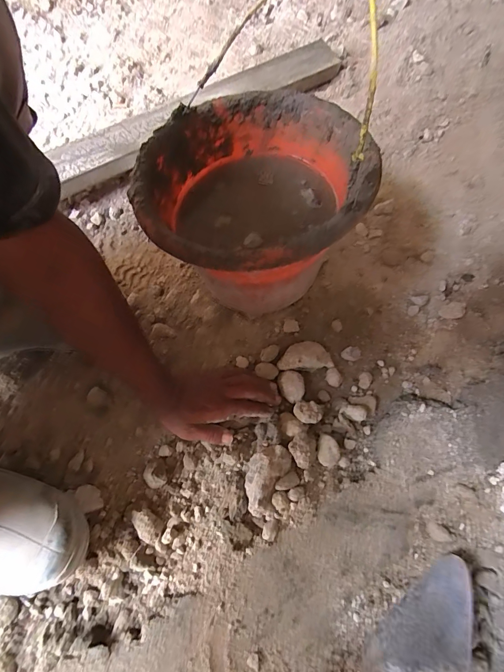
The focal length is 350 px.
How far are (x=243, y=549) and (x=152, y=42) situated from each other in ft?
3.545

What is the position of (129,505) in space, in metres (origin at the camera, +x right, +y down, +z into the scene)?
(-0.157, 0.216, 0.444)

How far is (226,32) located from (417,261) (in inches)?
29.09

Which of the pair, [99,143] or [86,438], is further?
[99,143]

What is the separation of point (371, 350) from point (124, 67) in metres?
0.857

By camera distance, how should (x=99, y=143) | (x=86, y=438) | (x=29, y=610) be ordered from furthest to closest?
(x=99, y=143)
(x=86, y=438)
(x=29, y=610)

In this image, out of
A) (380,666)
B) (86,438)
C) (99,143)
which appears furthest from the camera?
(99,143)

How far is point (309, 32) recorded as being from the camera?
812 millimetres

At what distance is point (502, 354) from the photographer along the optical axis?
1.578 feet

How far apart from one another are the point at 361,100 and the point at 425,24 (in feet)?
0.930

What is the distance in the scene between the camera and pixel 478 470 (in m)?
0.418

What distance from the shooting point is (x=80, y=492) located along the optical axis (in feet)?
1.478

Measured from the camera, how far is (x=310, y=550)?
1.286 feet

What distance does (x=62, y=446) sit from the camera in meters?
0.473

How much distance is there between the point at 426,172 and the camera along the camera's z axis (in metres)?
0.662

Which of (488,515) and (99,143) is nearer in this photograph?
(488,515)

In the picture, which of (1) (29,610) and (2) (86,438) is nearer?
(1) (29,610)

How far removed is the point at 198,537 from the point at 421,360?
380mm

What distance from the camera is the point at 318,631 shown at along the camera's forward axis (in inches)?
14.30

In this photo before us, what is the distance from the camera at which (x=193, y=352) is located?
0.523m

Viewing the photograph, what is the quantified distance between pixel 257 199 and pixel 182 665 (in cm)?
55.4

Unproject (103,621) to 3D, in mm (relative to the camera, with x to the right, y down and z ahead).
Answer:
(-169, 323, 393)

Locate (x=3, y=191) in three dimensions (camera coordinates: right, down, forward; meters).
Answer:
(-0.166, -0.097, 0.232)
